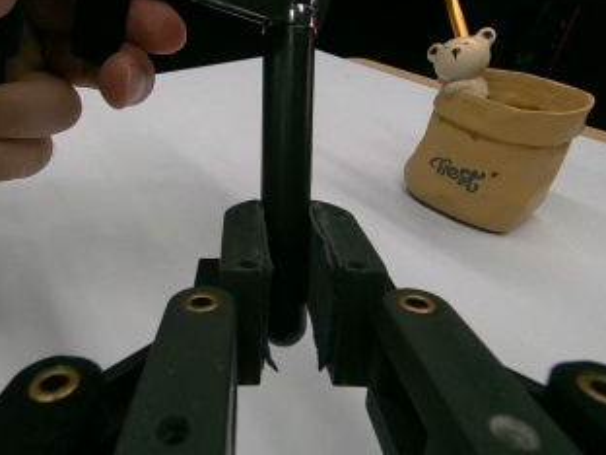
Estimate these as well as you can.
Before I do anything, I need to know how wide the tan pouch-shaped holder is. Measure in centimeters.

7.3 cm.

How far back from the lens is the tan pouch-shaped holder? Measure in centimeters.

23.4 cm.

